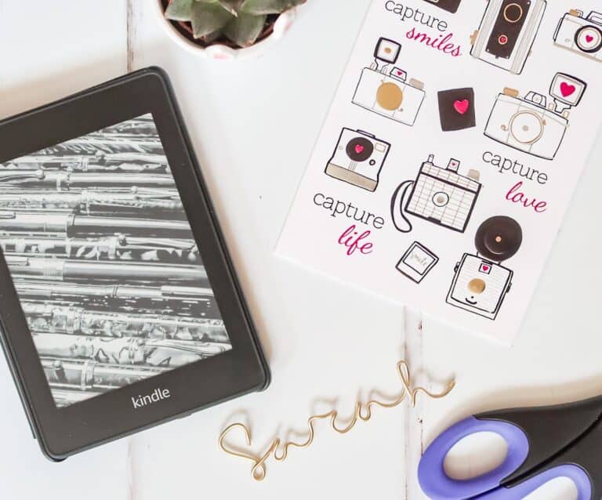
longest extent of the gold wire name sign ... 0.116m.
the kindle logo text estimated length ... 0.019m.
Euclidean distance the gold wire name sign seen at 334,418 to the kindle logo text seen at 150,398 ... 0.091m.
the succulent leaf seen at 245,28 width (real) ... 0.020m.
